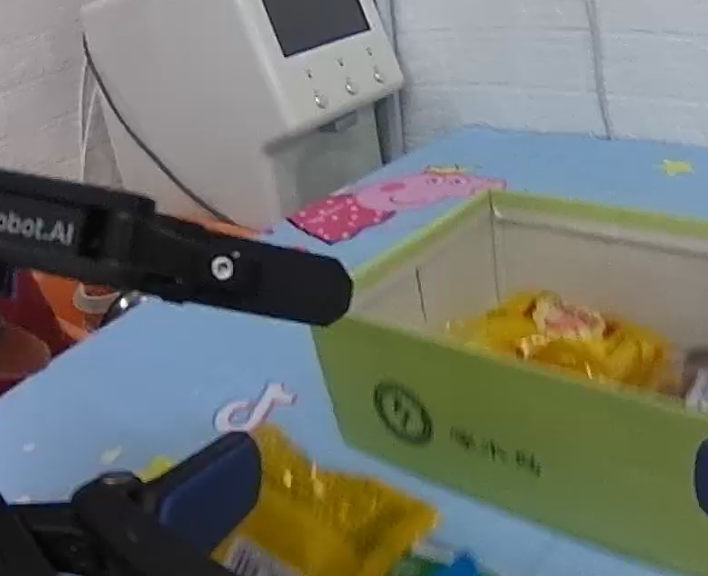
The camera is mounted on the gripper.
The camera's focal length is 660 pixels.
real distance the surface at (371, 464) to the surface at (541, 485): 10 cm.
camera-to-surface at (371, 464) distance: 35 cm.
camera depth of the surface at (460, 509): 30 cm.
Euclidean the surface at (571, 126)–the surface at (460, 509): 61 cm.
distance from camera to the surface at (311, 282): 18 cm.
